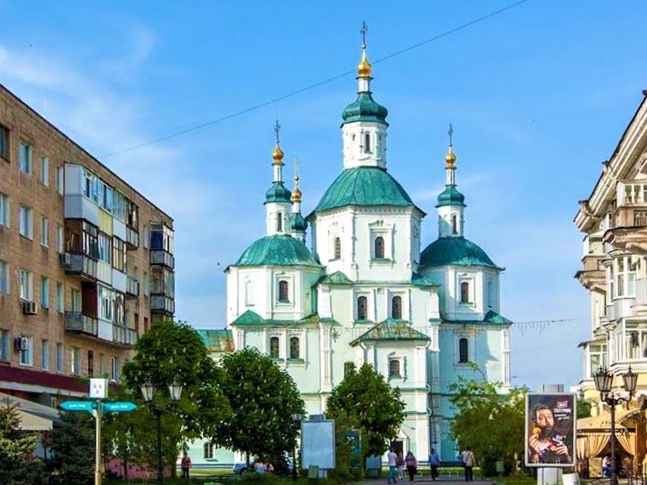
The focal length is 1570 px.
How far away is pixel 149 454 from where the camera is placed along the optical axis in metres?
53.9

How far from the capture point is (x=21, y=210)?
179ft

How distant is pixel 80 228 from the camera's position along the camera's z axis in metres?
60.7

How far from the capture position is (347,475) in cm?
6248

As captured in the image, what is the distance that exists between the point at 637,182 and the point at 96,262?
2219 cm

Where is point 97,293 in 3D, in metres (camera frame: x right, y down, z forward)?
(-9.07, 2.03, 63.14)

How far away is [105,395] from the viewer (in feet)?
105

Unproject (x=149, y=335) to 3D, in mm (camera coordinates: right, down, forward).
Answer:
(-6767, 3612, 61262)

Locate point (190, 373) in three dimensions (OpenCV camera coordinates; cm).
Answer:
(-516, 510, 6102)

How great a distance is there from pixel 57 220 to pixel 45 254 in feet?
7.12

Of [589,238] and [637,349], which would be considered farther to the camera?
[589,238]

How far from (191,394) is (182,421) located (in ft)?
13.9

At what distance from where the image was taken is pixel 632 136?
51851 mm

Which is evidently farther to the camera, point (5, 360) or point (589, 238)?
point (589, 238)

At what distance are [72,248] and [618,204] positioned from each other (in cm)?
2114

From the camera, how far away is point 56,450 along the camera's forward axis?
50735 millimetres

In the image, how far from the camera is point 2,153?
5226 cm

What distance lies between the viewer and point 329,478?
56176 mm

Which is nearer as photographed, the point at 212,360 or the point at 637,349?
the point at 637,349

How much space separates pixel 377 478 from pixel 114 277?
20285 millimetres

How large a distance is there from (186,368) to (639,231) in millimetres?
19058
